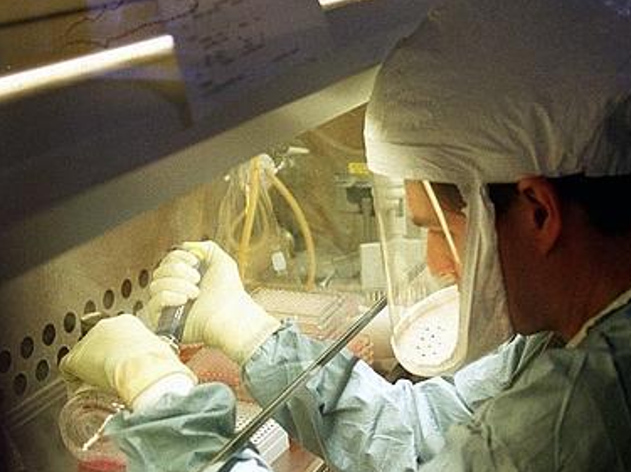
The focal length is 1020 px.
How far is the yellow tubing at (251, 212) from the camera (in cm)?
168.6
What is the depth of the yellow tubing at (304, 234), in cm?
177.9
